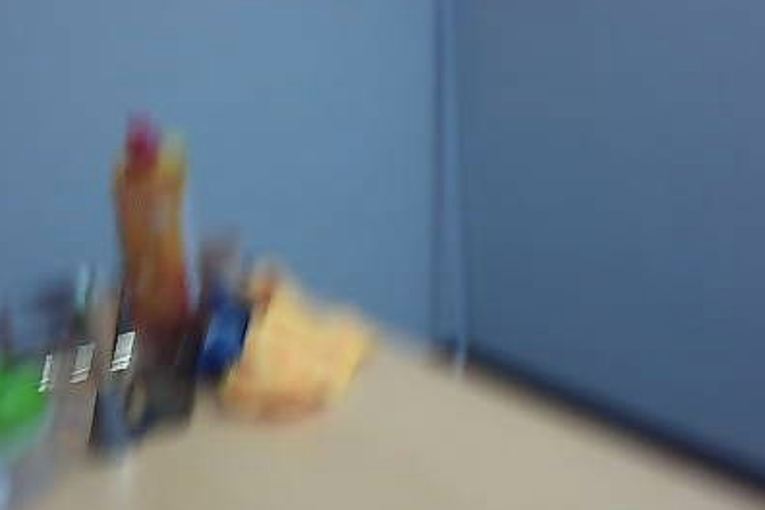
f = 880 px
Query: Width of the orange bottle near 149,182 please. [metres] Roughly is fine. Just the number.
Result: 0.07
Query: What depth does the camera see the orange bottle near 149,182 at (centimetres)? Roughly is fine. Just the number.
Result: 90
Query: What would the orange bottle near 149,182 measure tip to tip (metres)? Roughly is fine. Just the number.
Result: 0.22
